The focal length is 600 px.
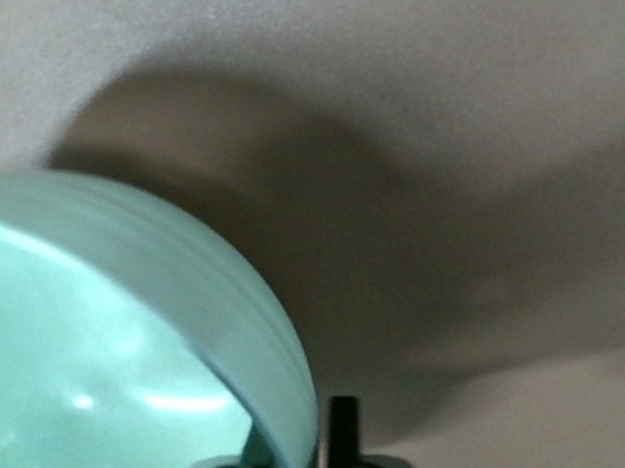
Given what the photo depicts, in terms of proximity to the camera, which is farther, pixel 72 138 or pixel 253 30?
pixel 72 138

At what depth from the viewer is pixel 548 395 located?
16.3 centimetres

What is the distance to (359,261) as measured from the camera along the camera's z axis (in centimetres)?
15.5

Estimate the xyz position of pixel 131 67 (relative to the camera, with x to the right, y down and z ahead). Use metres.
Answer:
(-0.043, -0.040, 0.145)

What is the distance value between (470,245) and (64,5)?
112mm

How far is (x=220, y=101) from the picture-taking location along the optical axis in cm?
14.3

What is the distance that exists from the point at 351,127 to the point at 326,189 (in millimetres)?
18

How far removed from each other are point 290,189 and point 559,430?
10.3cm

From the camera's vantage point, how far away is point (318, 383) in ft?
0.594

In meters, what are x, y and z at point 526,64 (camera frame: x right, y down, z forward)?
(0.044, -0.035, 0.120)

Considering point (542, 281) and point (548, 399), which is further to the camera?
point (548, 399)

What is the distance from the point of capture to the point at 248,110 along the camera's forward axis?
0.467 ft

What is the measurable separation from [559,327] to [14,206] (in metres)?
0.126

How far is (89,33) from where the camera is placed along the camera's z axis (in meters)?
0.144

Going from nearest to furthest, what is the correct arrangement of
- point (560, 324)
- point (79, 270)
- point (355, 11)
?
1. point (79, 270)
2. point (355, 11)
3. point (560, 324)

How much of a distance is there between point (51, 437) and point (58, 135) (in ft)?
0.306

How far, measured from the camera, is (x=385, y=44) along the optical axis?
0.126m

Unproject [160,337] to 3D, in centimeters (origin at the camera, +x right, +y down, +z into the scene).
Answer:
(-4.5, 3.0, 18.2)

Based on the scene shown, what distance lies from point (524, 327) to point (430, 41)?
0.077 metres

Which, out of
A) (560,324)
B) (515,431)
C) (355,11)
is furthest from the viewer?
(515,431)

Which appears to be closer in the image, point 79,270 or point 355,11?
point 79,270

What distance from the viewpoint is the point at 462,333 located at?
0.159 m

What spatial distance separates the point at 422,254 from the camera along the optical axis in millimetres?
149
